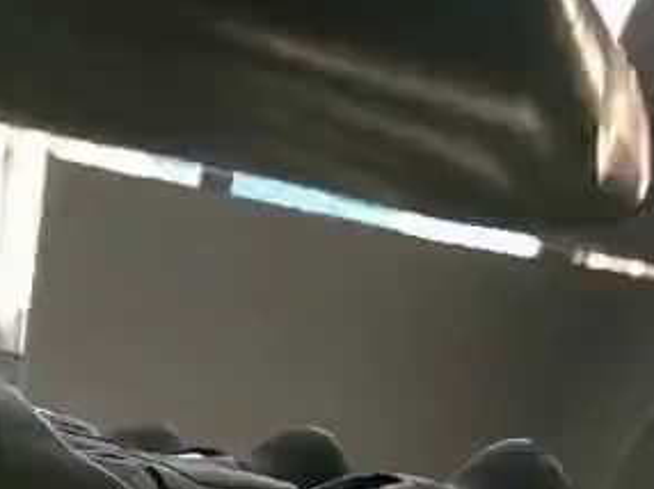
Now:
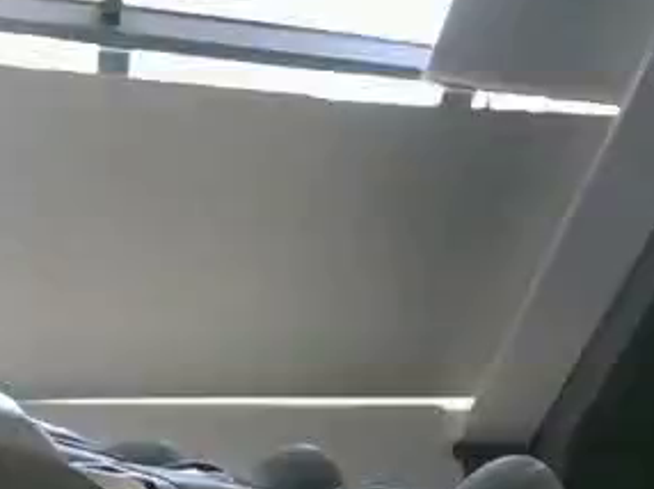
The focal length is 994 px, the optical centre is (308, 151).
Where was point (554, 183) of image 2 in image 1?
[652, 347]
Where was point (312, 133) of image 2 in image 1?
[404, 273]
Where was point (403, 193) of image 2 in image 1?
[491, 343]
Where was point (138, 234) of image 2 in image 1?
[218, 352]
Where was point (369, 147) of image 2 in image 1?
[461, 293]
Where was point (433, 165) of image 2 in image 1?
[525, 308]
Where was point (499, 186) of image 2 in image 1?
[592, 348]
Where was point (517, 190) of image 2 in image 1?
[610, 355]
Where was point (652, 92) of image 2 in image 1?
out of view
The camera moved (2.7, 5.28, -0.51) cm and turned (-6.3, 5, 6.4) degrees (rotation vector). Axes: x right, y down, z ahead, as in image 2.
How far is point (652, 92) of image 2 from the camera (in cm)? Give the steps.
In image 1: out of view, so can't triangulate
Depth by eye ≈ 209.2 cm
